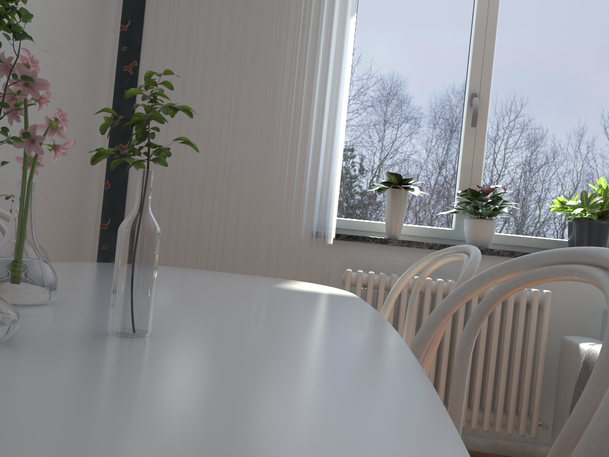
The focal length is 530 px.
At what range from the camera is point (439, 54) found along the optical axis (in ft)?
8.96

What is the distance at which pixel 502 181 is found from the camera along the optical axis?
106 inches

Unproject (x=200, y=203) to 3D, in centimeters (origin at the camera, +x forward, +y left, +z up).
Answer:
(254, 50, 16)

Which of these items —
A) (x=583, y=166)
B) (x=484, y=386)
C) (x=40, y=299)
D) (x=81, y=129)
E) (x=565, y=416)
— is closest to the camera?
(x=40, y=299)

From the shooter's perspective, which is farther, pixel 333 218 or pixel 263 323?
pixel 333 218

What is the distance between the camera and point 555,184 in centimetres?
266

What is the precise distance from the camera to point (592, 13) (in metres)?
2.65

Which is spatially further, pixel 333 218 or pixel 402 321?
pixel 333 218

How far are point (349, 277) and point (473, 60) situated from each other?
51.8 inches

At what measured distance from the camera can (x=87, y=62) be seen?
2430 millimetres

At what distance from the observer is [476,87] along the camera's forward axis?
2672 millimetres

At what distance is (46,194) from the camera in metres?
2.22

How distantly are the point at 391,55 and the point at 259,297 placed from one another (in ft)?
6.87

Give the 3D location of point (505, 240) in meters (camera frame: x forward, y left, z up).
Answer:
(2.65, -1.01, -0.01)

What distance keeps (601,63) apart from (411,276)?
2051 millimetres

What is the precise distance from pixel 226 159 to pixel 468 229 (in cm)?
120

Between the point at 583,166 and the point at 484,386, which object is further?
the point at 583,166

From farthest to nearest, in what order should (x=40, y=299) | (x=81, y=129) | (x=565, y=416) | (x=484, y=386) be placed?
(x=81, y=129), (x=484, y=386), (x=565, y=416), (x=40, y=299)

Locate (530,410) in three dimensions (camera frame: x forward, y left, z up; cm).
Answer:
(225, -97, -74)

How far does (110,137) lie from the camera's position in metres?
2.66

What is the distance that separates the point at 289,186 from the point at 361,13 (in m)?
1.05

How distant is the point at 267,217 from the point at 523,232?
4.27 ft

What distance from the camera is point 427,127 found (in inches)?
108
